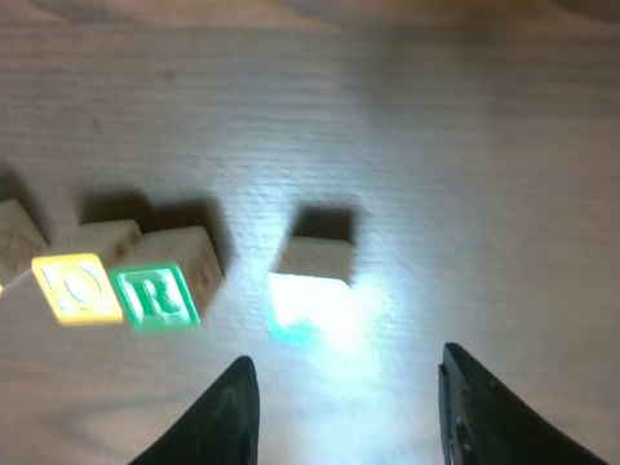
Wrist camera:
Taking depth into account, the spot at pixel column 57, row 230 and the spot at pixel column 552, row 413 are 25.6 centimeters apart.
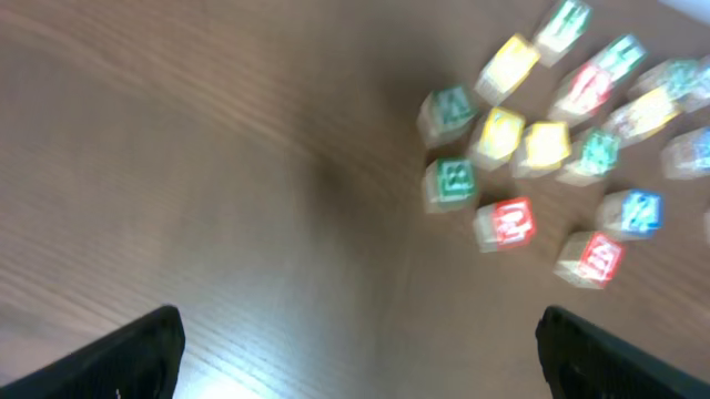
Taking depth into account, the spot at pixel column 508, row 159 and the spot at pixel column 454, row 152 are 5.1 centimeters apart.
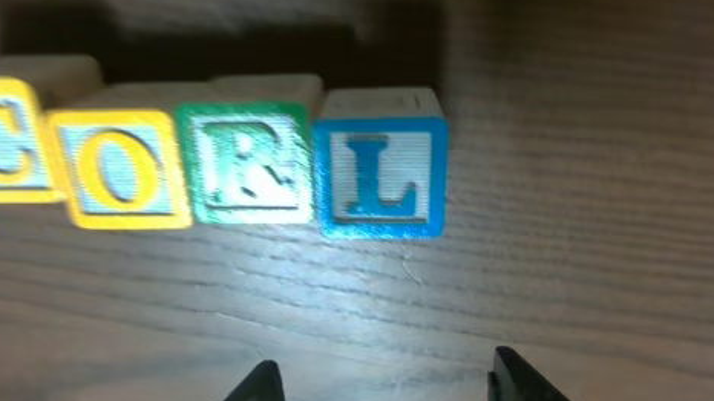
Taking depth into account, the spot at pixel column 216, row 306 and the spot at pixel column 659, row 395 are 16.5 centimeters apart.
